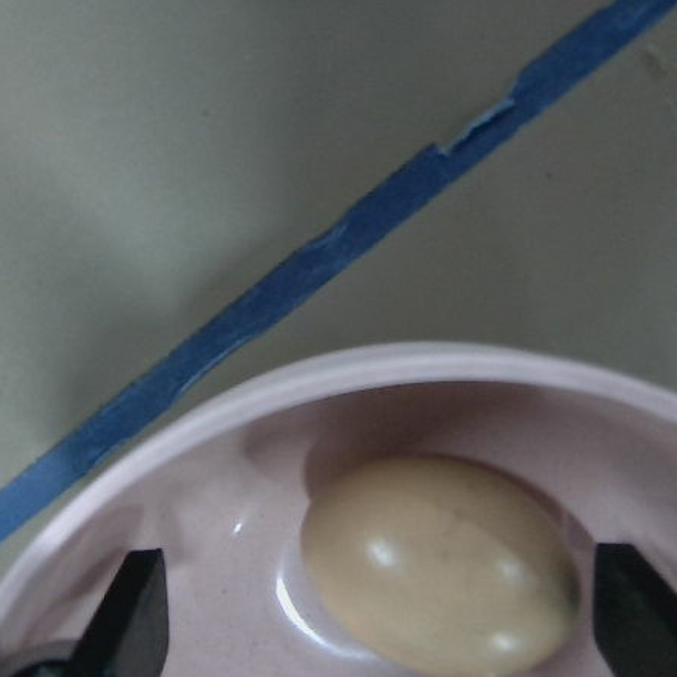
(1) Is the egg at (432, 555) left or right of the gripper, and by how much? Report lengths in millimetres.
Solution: right by 10
